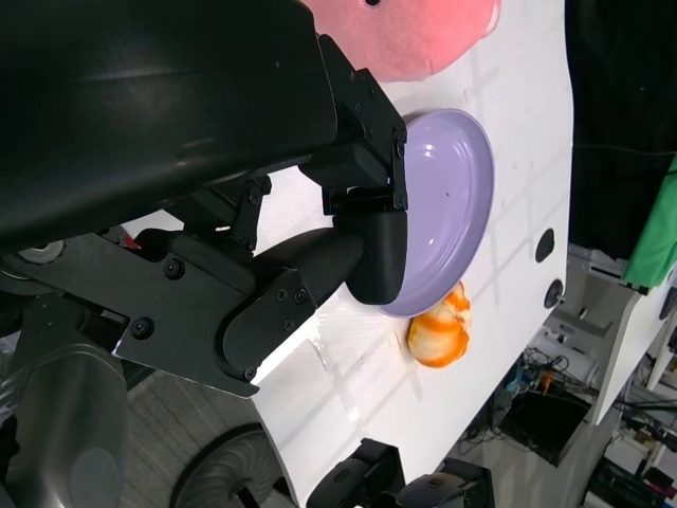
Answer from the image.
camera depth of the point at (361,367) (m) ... 0.434
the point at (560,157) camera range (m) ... 0.595
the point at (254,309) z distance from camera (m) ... 0.096
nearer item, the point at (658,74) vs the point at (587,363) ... point at (658,74)
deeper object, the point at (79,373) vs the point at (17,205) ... point at (79,373)
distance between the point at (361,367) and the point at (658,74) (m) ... 0.713
